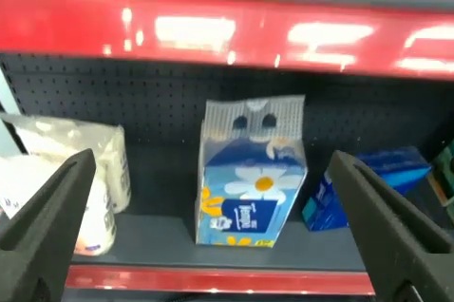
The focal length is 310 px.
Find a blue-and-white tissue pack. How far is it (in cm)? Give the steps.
Pixel: (253, 180)
Opposite edges: (199, 168), (306, 172)
Size in the image = sqrt((306 - 199)**2 + (172 - 168)**2) = 107 px
True size ~ 14.0 cm
Distance = focal length * true size / size in the image = 310 * 14.0 / 107 = 40.6 cm
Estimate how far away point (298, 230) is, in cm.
57.5
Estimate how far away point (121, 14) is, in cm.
20.0
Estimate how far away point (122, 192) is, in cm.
54.3
